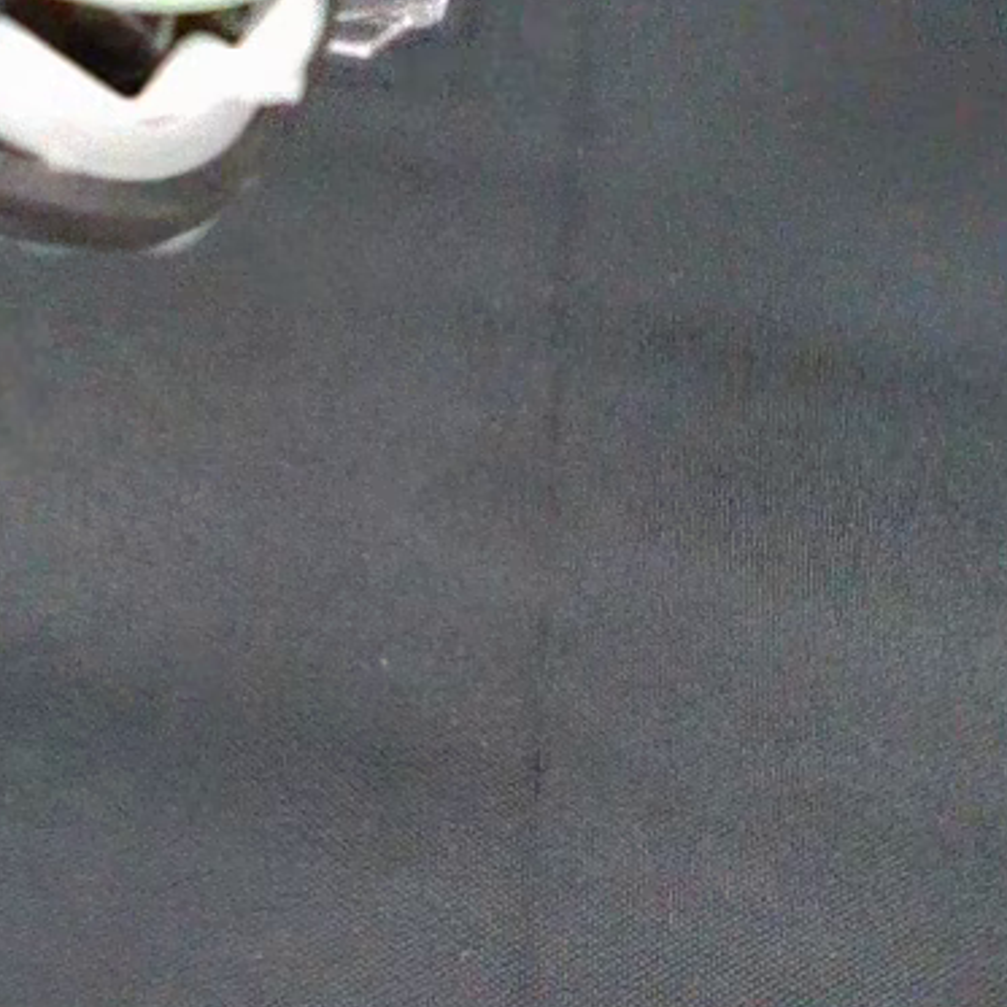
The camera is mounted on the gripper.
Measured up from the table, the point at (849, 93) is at 0.0 inches.
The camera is 7.4 inches above the table.
